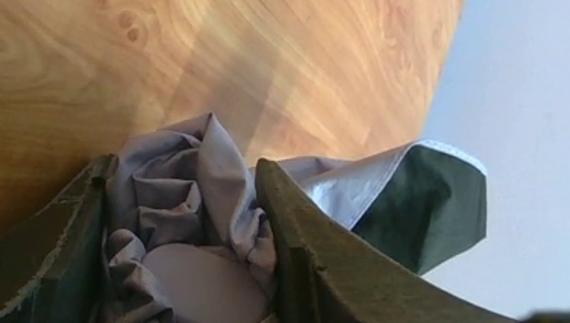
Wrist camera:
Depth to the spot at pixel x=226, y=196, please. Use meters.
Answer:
0.125 meters.
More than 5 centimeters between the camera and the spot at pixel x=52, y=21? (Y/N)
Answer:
Y
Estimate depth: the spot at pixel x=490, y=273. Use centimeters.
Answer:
It's roughly 82.0 centimeters from the lens.
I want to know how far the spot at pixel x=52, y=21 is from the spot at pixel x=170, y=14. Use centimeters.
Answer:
Best guess: 4.4 centimeters.
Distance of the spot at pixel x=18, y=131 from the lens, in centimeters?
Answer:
It's 11.5 centimeters away.
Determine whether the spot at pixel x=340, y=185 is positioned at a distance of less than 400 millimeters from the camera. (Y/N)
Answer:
Y
